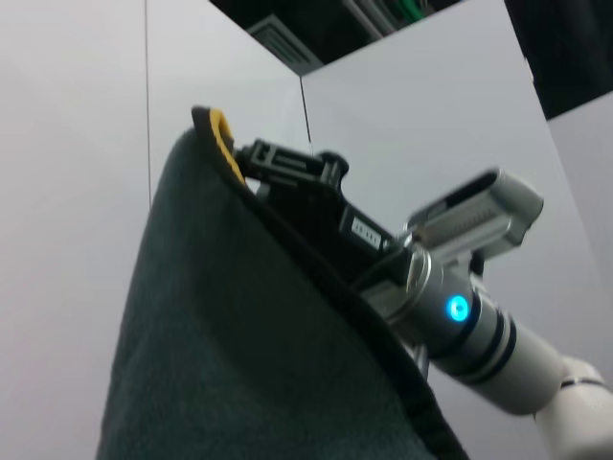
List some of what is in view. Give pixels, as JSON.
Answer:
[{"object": "towel", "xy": [239, 363]}]

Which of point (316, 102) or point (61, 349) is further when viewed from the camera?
point (316, 102)

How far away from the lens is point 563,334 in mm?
717

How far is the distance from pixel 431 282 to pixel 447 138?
66.0cm

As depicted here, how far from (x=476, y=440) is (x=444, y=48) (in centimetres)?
58.5

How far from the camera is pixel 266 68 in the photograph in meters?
0.952

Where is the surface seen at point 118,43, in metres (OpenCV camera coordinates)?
(-0.215, -0.223, 0.694)

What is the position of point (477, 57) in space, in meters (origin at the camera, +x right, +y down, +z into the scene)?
(0.269, -0.266, 0.895)

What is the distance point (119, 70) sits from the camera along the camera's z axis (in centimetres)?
67.9

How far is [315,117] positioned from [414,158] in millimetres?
206

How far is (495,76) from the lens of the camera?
34.17 inches

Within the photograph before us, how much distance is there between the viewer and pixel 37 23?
24.10 inches

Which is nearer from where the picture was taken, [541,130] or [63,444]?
[63,444]

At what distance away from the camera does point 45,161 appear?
55.8 centimetres

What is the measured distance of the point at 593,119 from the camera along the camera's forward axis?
1407mm

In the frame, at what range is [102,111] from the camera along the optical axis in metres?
0.636

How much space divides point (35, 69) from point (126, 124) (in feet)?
0.348

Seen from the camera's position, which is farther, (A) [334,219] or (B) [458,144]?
(B) [458,144]
